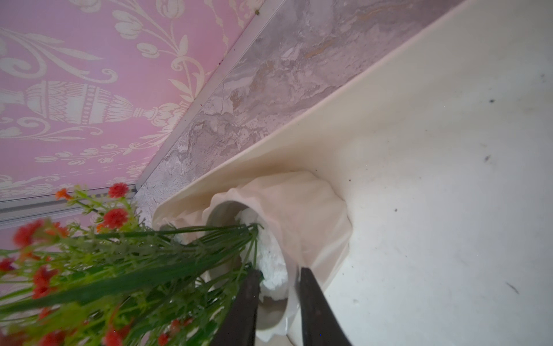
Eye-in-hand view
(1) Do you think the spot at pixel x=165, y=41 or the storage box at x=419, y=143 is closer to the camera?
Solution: The storage box at x=419, y=143
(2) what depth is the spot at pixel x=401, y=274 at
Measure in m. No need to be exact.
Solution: Around 0.14 meters
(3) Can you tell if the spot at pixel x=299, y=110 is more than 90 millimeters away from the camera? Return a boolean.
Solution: True
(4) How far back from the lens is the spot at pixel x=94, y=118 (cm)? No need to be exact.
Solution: Around 27 centimeters
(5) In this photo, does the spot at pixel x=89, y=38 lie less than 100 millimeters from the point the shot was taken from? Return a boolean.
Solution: False
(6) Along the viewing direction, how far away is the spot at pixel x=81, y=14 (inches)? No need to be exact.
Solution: Around 6 inches
